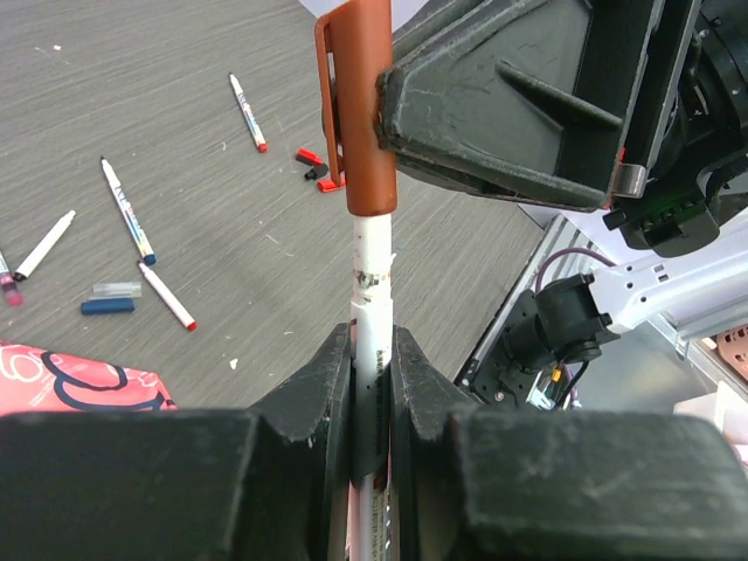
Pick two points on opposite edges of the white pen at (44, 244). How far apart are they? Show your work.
Physical span: about 8.2 cm
Endpoints: (16, 280), (73, 211)
Apparent span = sqrt((73 - 16)^2 + (280 - 211)^2) = 89 px
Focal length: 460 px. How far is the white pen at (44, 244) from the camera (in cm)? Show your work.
Depth = focal length * physical span / apparent span = 460 * 8.2 / 89 = 42.4 cm
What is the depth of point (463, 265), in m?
0.636
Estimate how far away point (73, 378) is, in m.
0.351
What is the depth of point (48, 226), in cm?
42.4
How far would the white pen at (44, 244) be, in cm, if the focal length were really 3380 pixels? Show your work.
Depth = focal length * physical span / apparent span = 3380 * 8.2 / 89 = 311.4 cm
